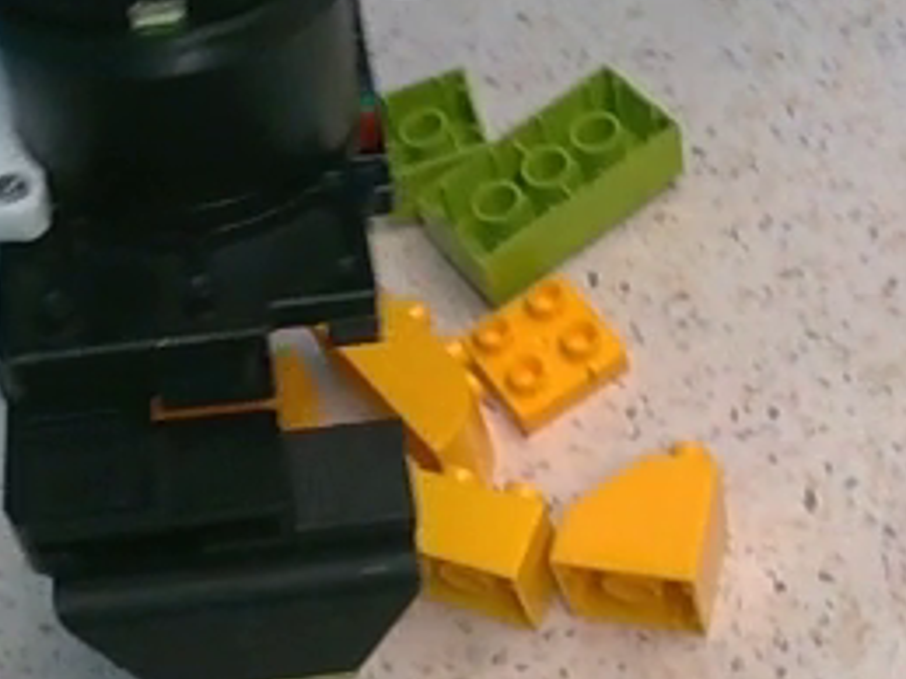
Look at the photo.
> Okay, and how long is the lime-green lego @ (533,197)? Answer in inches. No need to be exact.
3in.
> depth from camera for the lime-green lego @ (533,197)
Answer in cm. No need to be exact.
36cm.
